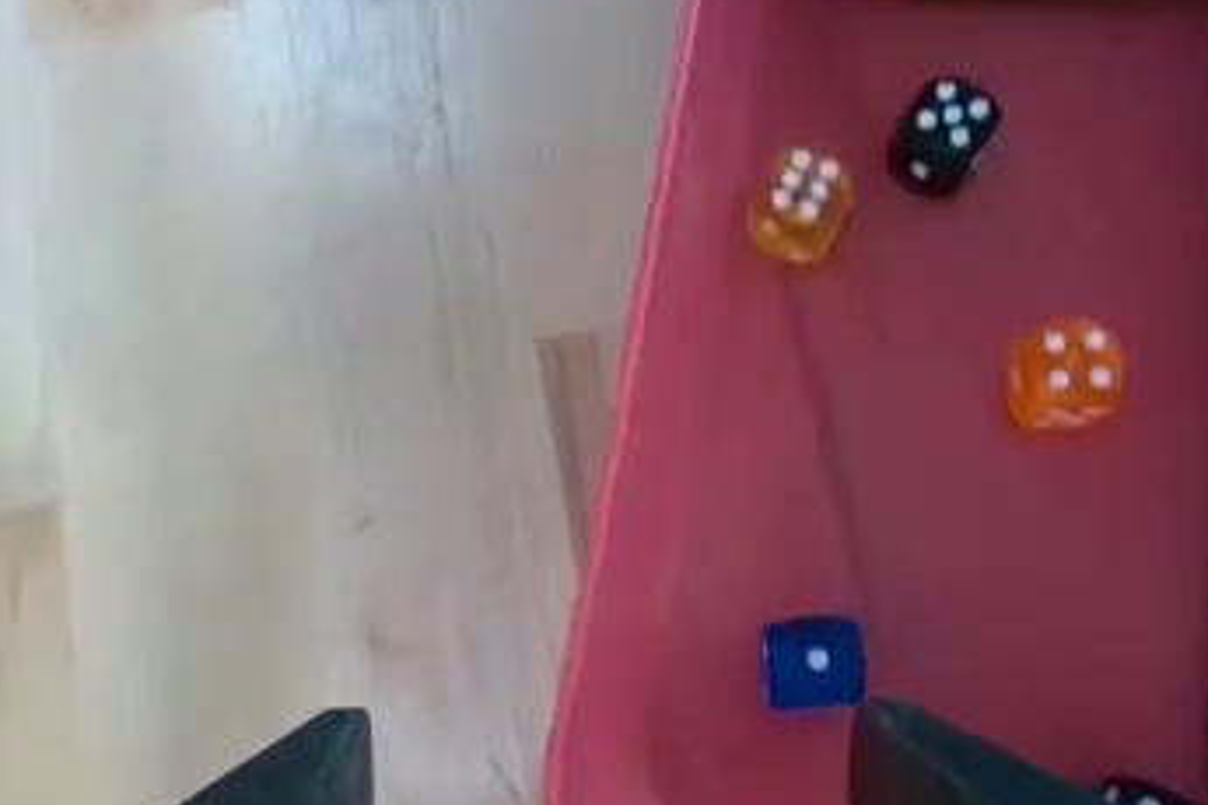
1. Quick check: width of the small blue die at pixel 817,645?
Options: 4.2 cm | 1.5 cm | 2.6 cm
1.5 cm
2. How far should the jaws open to grab the small black die at pixel 947,127? Use centimeters.
1.4 cm.
3. Quick check: width of the orange die at pixel 800,211? Use centimeters.
1.5 cm.
